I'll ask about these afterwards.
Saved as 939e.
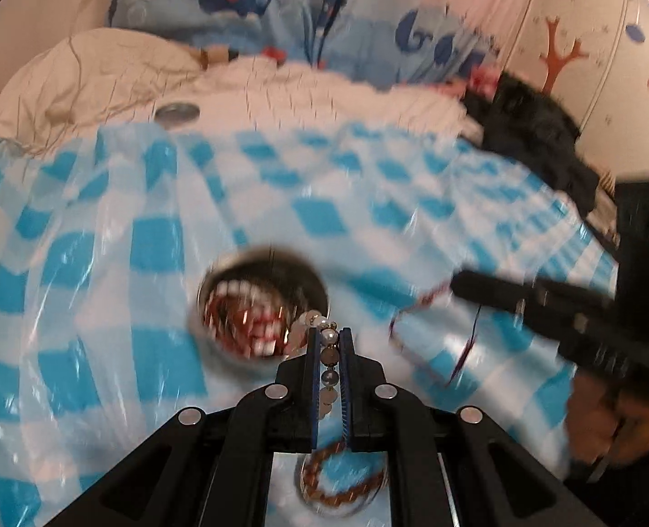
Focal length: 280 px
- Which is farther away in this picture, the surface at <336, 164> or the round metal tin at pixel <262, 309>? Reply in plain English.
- Of the surface at <336, 164> and the round metal tin at pixel <262, 309>, the one farther from the camera is the surface at <336, 164>.
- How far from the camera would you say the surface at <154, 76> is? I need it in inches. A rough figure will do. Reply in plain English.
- The range from the camera to the surface at <154, 76> is 21 inches.
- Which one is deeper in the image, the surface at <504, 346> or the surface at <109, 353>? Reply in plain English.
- Of the two, the surface at <109, 353> and the surface at <504, 346>, the farther is the surface at <504, 346>.
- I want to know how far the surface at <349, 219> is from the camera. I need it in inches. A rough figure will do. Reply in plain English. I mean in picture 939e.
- Seen from the camera, the surface at <349, 219> lies at a depth of 13 inches.
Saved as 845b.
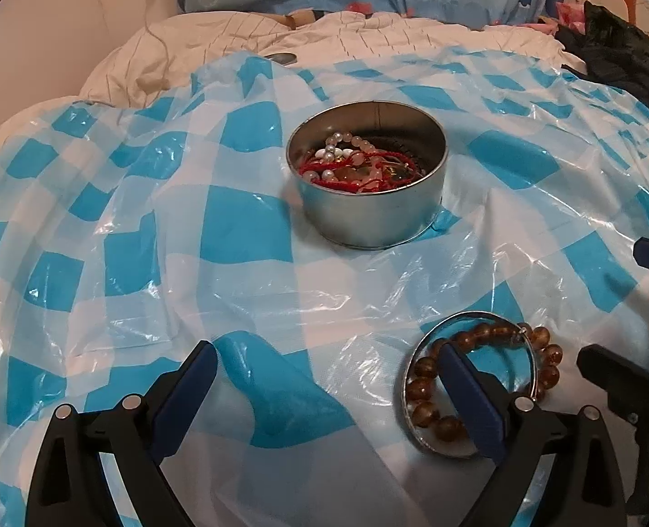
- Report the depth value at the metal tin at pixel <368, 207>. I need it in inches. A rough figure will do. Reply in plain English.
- Looking through the camera, the metal tin at pixel <368, 207> is about 6 inches away.
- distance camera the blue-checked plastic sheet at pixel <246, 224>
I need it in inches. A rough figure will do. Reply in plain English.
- Looking through the camera, the blue-checked plastic sheet at pixel <246, 224> is about 7 inches away.
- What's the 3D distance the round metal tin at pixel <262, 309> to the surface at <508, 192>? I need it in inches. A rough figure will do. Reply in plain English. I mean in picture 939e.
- A string stretched from the round metal tin at pixel <262, 309> to the surface at <508, 192> would measure 26 inches.
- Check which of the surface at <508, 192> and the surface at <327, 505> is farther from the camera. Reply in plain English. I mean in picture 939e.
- From the camera's viewpoint, the farther of the surface at <508, 192> and the surface at <327, 505> is the surface at <508, 192>.
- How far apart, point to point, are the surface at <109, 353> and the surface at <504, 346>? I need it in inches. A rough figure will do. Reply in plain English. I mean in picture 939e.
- The segment joining the surface at <109, 353> and the surface at <504, 346> has a length of 14 inches.
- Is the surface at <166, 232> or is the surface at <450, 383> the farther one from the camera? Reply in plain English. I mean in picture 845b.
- Between the surface at <450, 383> and the surface at <166, 232>, the one that lies farther from the camera is the surface at <166, 232>.
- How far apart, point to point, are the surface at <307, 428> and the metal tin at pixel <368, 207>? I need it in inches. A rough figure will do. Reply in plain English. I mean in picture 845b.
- Measured in 3D, the distance from the surface at <307, 428> to the metal tin at pixel <368, 207> is 4 inches.
